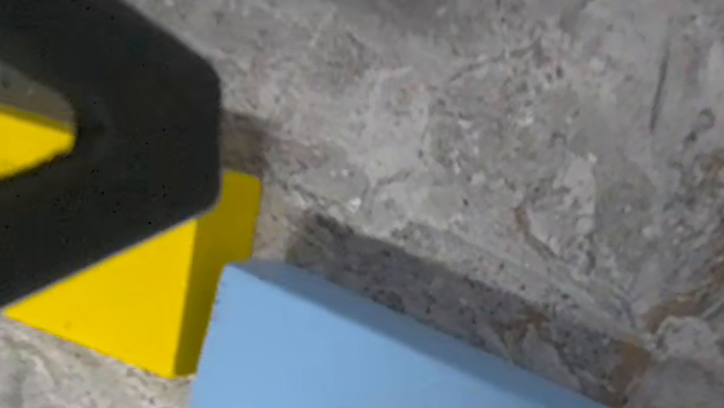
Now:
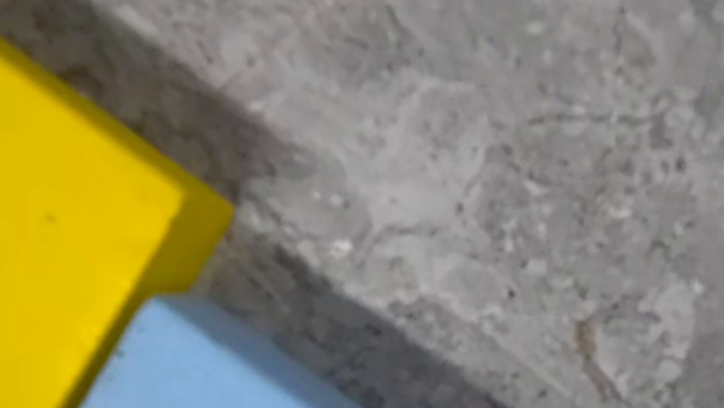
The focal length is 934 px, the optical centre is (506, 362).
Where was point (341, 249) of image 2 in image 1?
[355, 204]
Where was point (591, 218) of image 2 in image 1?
[507, 132]
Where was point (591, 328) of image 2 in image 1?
[524, 210]
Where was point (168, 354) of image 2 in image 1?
[245, 296]
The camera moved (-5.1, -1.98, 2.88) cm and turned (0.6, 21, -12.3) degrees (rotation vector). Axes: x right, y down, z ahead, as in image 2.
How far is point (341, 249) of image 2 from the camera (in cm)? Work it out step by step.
In image 1: (355, 204)
Lens distortion: small, but non-square pixels can throw off triangulation
Depth by eye ≈ 9.9 cm
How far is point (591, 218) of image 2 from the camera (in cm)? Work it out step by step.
In image 1: (507, 132)
Lens distortion: small, but non-square pixels can throw off triangulation
Depth by eye ≈ 9.9 cm
